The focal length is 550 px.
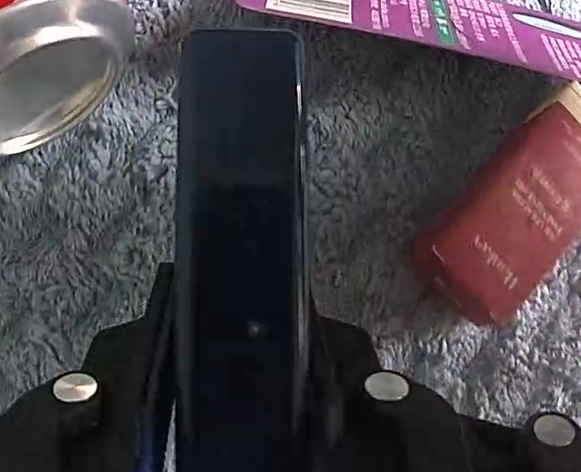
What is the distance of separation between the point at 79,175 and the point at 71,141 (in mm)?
11

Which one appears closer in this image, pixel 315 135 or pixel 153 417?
pixel 153 417

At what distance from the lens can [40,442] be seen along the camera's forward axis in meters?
0.07

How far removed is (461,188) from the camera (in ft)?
0.50

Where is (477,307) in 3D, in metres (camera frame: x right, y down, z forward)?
(0.044, 0.018, 0.125)

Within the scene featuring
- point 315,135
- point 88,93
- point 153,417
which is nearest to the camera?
point 153,417

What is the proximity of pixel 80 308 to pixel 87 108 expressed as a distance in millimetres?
55

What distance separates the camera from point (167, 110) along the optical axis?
151 millimetres

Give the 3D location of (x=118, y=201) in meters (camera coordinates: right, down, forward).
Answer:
(-0.047, -0.009, 0.147)

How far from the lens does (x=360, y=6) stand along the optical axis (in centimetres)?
14.6

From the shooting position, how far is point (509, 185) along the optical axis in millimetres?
127

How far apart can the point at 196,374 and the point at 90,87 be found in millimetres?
80

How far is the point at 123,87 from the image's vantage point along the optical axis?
0.15m

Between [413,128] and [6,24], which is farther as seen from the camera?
[413,128]

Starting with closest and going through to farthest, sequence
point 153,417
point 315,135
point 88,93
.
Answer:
point 153,417 < point 88,93 < point 315,135

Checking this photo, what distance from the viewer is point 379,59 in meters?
0.16

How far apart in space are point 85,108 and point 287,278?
78 millimetres

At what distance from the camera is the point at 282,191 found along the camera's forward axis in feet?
0.29

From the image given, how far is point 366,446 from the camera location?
0.08m

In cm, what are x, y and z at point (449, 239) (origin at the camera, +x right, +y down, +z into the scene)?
(3.7, 0.1, 12.5)

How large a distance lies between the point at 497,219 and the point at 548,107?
1.45 inches

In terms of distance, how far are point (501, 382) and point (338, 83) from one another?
9.9cm
